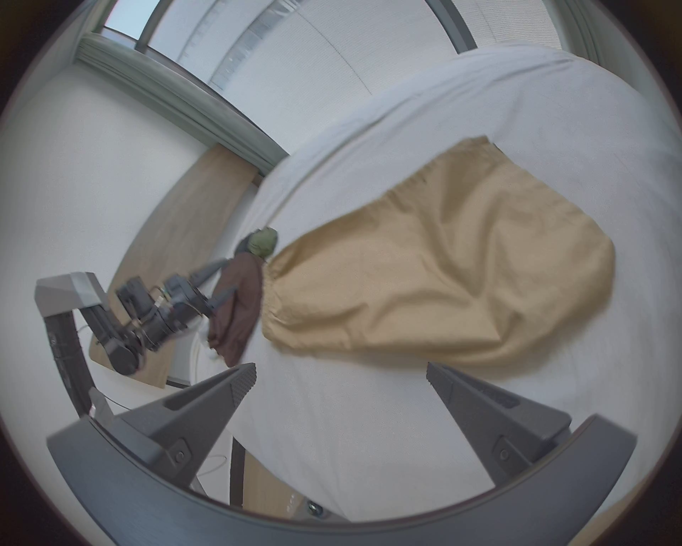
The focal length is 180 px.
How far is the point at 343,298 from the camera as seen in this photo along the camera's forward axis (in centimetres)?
22.9

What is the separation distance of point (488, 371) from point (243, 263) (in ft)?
1.935

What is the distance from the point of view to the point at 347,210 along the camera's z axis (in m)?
0.362

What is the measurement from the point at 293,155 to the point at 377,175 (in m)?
0.982

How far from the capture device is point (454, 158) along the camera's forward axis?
0.195m

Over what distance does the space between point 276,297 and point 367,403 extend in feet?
0.740

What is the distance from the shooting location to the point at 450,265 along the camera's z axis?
0.614ft

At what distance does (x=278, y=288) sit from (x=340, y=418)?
9.19 inches

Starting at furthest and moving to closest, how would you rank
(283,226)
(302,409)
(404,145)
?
1. (283,226)
2. (404,145)
3. (302,409)

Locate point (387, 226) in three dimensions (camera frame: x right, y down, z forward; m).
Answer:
(0.071, -0.071, 0.270)

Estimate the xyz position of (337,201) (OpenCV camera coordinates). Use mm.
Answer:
(-6, -164, 404)

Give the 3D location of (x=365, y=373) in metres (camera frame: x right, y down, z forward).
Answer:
(0.029, 0.118, 0.200)

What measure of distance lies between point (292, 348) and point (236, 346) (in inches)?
8.37

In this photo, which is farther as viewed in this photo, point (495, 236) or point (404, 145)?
point (404, 145)

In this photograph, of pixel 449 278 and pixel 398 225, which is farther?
pixel 398 225

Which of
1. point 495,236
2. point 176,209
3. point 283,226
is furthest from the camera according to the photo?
point 176,209

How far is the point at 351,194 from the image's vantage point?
0.383 m

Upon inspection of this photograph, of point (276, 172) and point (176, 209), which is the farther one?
point (276, 172)

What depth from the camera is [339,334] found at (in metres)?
0.220

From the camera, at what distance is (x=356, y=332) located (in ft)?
0.660

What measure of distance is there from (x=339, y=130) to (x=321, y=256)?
0.729 meters

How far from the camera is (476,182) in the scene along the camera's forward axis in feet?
0.602

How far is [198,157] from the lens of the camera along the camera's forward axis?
3.157 feet
